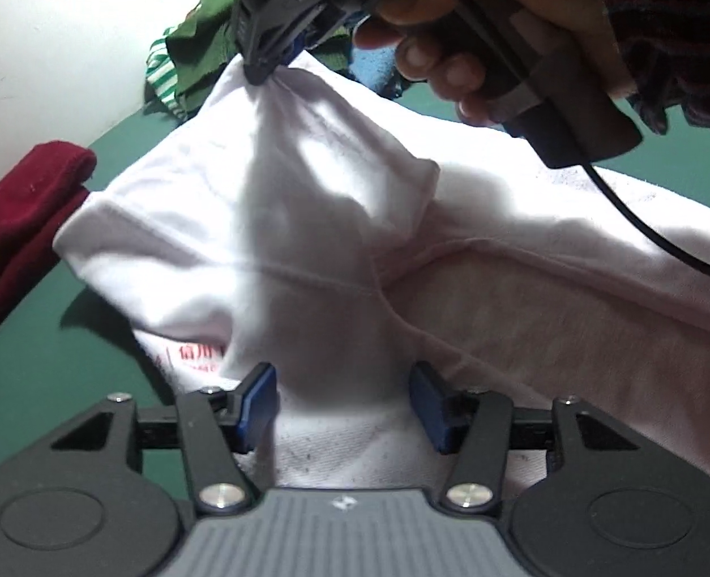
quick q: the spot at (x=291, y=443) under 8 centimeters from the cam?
No.
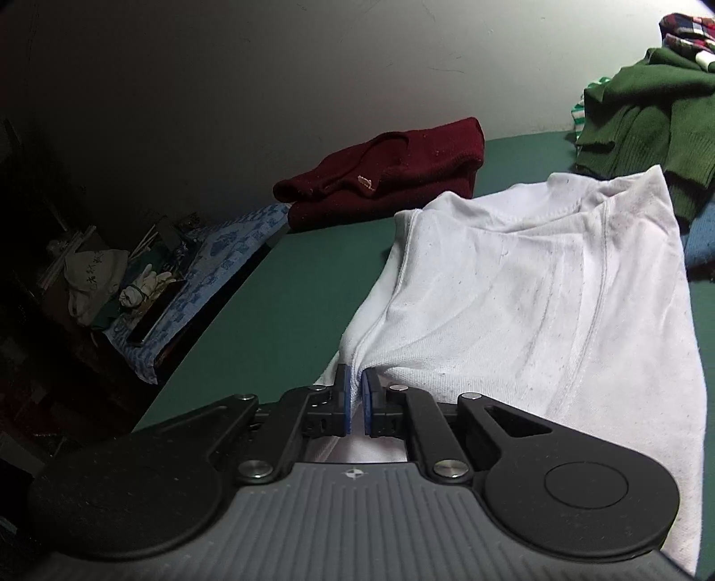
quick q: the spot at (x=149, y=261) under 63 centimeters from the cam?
No.
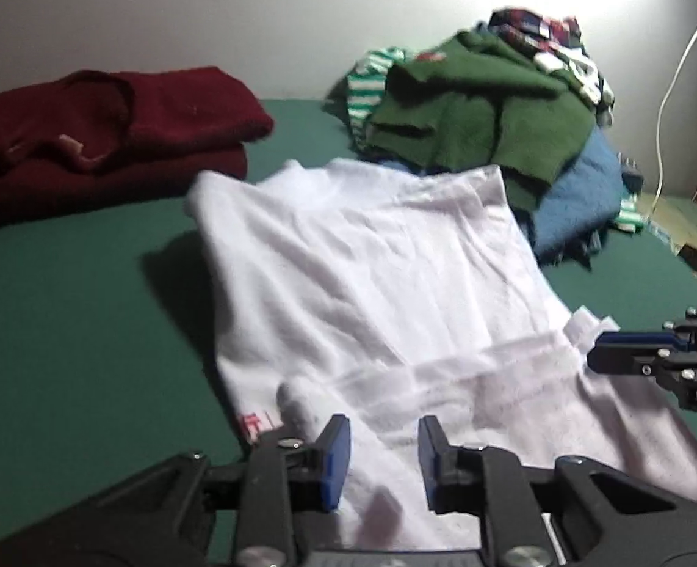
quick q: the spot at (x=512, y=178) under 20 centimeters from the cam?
No.
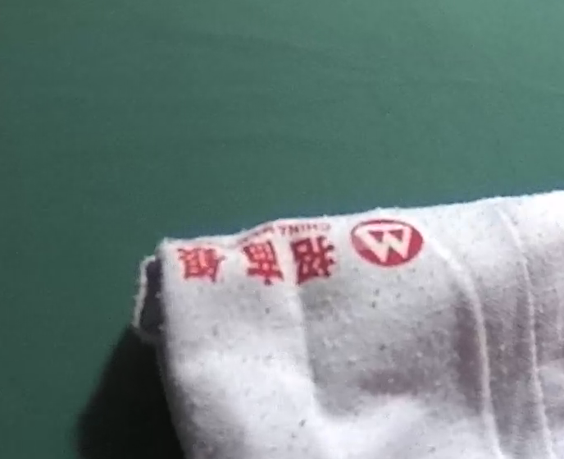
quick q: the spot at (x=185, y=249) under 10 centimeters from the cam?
No.
